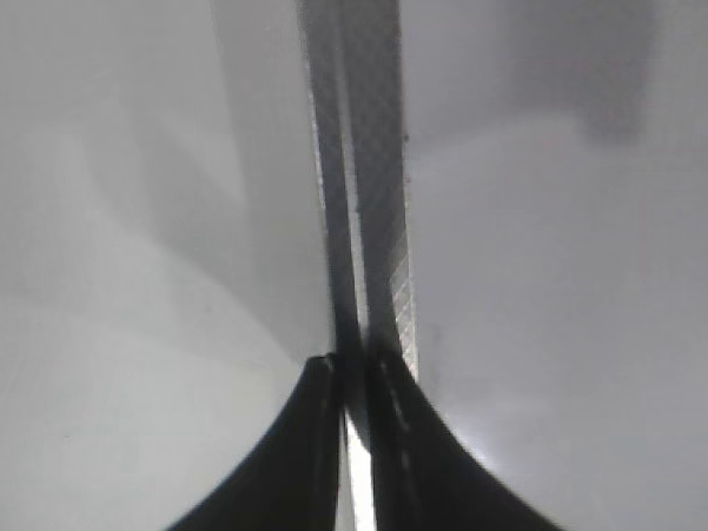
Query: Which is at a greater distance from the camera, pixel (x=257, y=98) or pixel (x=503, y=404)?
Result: Pixel (x=503, y=404).
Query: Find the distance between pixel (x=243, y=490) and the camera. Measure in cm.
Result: 7.3cm.
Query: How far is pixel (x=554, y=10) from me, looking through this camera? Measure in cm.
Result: 9.9cm.
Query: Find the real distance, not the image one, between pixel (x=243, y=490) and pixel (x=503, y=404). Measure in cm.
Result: 7.3cm.
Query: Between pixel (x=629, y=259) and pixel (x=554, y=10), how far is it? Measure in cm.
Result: 5.1cm.
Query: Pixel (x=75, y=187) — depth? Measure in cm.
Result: 11.1cm.
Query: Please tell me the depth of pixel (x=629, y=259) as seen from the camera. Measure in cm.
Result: 11.8cm.
